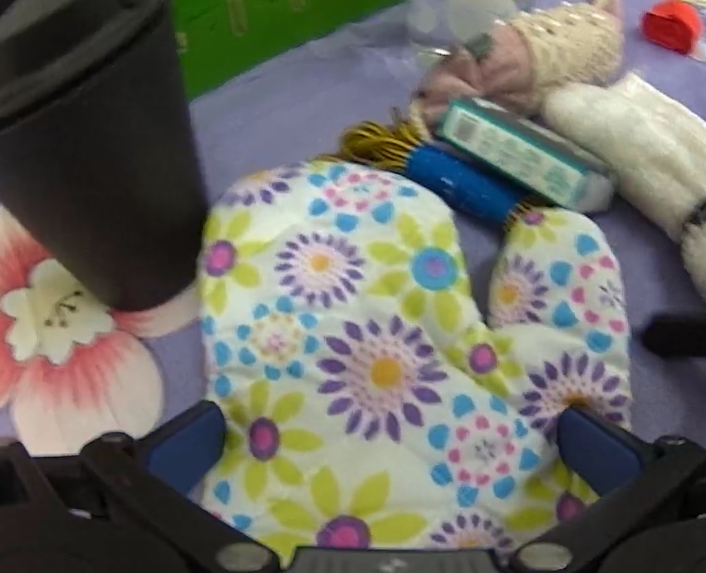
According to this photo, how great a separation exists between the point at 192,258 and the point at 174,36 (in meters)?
0.08

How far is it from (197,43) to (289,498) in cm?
22.3

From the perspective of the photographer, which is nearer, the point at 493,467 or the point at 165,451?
the point at 165,451

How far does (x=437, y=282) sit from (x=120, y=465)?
0.10m

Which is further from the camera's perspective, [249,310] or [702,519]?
[249,310]

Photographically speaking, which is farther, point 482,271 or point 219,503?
point 482,271

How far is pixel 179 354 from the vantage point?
0.18 metres

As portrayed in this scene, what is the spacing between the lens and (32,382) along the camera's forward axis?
0.561ft

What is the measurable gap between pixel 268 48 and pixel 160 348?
18.6cm

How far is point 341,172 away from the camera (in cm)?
17.9

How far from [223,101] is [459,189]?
0.15 m

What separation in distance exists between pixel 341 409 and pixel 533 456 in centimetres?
5.6

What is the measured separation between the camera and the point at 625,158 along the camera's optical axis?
17.6 centimetres

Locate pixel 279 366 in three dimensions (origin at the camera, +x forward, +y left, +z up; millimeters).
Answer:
(147, 22, -23)

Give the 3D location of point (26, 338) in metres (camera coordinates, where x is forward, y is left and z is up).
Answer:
(0.183, 0.137, -0.022)

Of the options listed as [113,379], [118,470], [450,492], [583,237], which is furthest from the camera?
[113,379]

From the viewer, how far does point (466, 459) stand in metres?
0.13

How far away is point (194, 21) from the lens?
0.749 ft

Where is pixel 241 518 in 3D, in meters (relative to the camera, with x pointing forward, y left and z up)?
(0.131, 0.032, -0.064)

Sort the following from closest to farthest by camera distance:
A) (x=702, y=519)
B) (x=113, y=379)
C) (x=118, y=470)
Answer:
(x=702, y=519) < (x=118, y=470) < (x=113, y=379)

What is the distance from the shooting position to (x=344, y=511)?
0.13 meters

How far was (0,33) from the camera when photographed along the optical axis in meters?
0.10

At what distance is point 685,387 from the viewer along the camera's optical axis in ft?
0.48
